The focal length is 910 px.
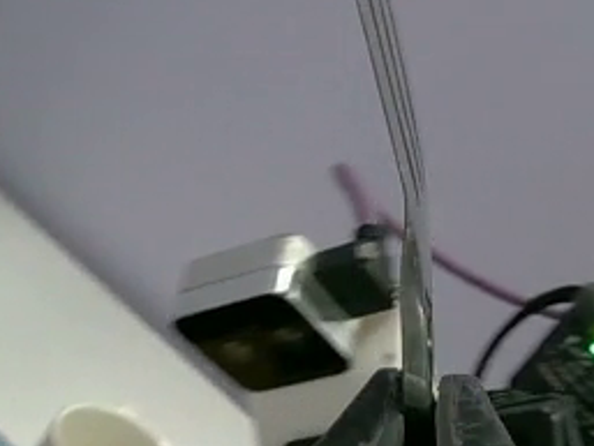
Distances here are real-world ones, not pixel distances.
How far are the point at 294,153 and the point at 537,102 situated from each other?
23.9 centimetres

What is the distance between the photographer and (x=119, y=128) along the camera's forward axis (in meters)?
0.942

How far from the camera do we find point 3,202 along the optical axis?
0.960 metres

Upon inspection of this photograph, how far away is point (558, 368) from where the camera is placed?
294 millimetres

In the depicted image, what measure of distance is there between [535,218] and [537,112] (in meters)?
0.096

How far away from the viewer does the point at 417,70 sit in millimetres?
833

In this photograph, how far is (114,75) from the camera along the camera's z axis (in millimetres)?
938

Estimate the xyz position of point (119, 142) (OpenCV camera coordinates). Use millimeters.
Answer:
(-171, -78, 944)

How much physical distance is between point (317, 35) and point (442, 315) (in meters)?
0.290

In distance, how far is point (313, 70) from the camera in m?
0.881

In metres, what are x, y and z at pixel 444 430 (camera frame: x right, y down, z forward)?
(0.018, 0.026, 0.110)

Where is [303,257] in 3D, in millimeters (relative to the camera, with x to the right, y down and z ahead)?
(3, 10, 263)

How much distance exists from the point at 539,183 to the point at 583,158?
46mm

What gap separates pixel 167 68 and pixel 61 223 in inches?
7.58

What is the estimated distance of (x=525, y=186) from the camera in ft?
2.661

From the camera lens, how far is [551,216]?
31.75 inches

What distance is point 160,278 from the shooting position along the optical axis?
3.094 ft
